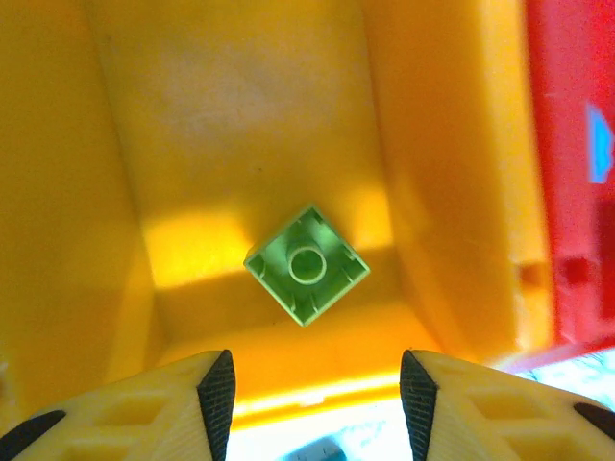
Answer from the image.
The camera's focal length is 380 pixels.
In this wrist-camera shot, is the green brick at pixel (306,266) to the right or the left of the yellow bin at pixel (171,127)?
right
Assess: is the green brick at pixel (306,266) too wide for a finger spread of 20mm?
Yes.
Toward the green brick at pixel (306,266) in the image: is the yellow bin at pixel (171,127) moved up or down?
down
